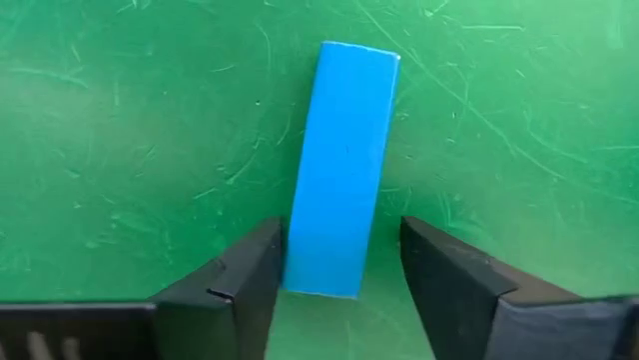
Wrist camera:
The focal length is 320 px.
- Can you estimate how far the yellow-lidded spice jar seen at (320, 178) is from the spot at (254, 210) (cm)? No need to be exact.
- I can't find the yellow-lidded spice jar in this picture.
- Distance between the blue block seen at (343, 164) and the spot at (480, 316) please
Use cm. No need to be exact.
- It's about 5 cm.
